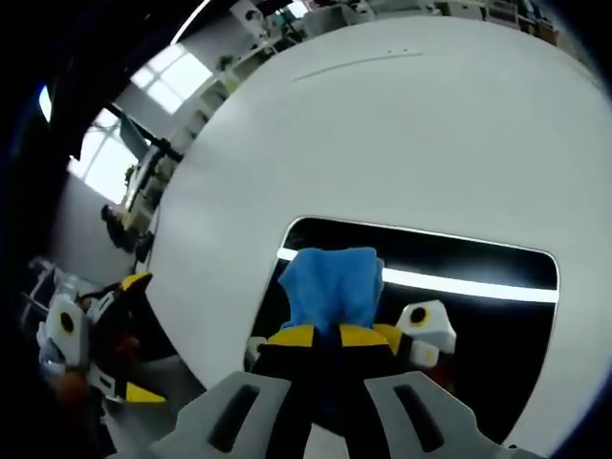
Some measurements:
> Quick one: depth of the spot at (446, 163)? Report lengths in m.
It's roughly 0.140 m from the lens.
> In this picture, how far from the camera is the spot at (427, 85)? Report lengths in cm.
It's 18.3 cm away.
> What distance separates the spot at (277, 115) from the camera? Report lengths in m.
Approximately 0.317 m.
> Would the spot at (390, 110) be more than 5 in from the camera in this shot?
Yep.
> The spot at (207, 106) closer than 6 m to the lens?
Yep.
